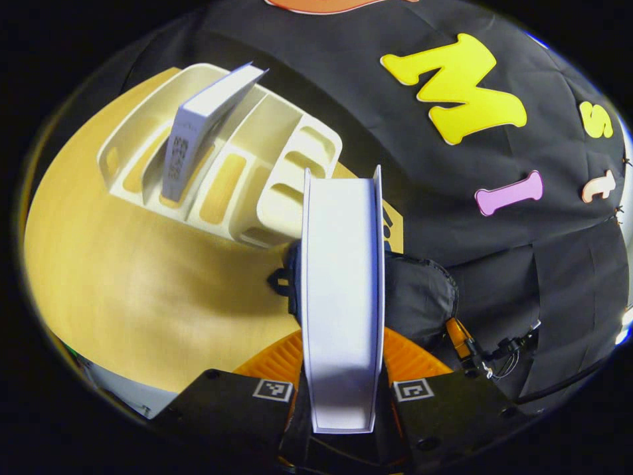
Query: Estimate the distance from the camera to the surface at (328,228). (in m) Roughly is fine. Tell me briefly.
Result: Maybe 0.10 metres.
Query: How much is the distance from the surface at (277,293) to the surface at (406,163) in m? Roughly is fine. Tell me briefly.
Result: The distance is about 0.54 metres.
Query: Tell me the distance from the viewpoint to the surface at (412,310). (in m) Roughly is fine. Tell me briefly.
Result: 0.37 metres from the camera.
Query: I'd like to know the distance between the surface at (285,257) and the surface at (328,228). (in m) Roughly is fine. Tell me briefly.
Result: Approximately 0.34 metres.
Query: How much distance lies between the surface at (378,336) and the surface at (412,310), point to point in m? Roughly is fine. Tell me briefly.
Result: The distance is about 0.34 metres.
